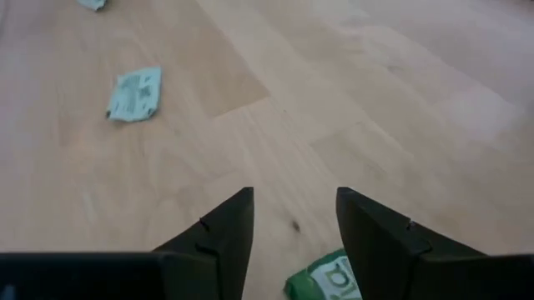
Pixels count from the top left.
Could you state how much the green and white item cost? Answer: The photograph cannot show its price.
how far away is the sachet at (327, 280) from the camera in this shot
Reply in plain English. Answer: Its depth is about 12.1cm.
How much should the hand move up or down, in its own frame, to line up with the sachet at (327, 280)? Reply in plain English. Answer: You need 4.1cm down.
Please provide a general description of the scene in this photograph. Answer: The photograph shows a light wooden surface viewed from above, with the two black fingers of a gripper at the lower edge. A green and white item lies partly behind the right finger, and a small pale blue-green item with dark markings rests towards the upper left. Part of another pale item is visible at the top edge.
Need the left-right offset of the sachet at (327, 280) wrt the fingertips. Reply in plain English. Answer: It comes to 1.6cm right.
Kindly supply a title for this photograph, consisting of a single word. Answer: Gripper
